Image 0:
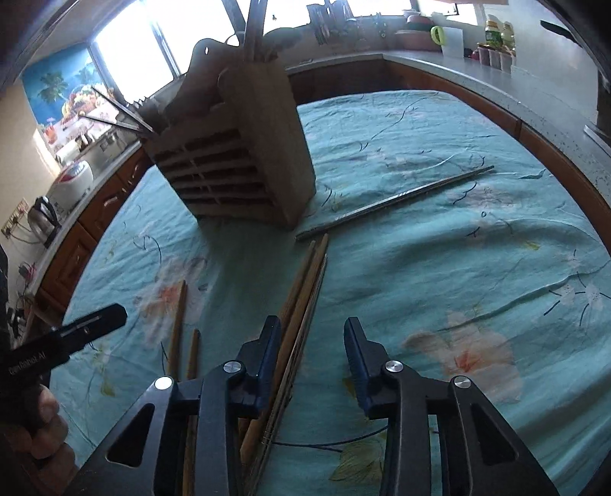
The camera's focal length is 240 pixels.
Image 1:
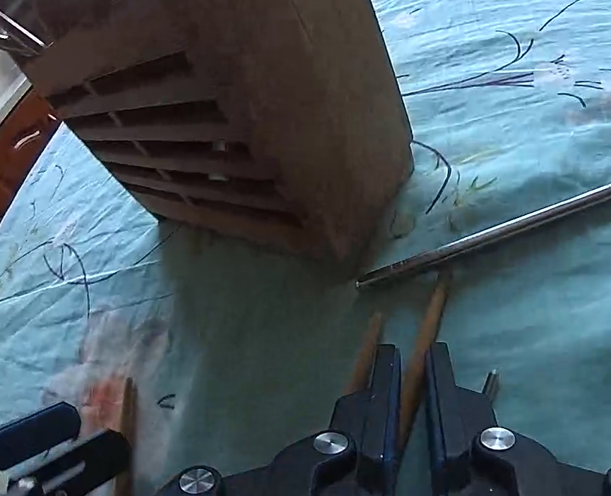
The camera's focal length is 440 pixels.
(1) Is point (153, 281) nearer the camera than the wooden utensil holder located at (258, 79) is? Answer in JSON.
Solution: {"value": false}
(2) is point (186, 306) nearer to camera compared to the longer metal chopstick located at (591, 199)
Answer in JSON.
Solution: {"value": false}
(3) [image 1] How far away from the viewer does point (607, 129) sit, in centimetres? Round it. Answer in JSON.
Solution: {"value_cm": 14}
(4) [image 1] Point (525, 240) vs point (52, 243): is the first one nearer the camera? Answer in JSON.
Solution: {"value": true}
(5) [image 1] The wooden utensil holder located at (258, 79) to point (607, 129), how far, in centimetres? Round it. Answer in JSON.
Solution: {"value_cm": 13}
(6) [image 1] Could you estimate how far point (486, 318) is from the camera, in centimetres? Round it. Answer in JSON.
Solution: {"value_cm": 12}
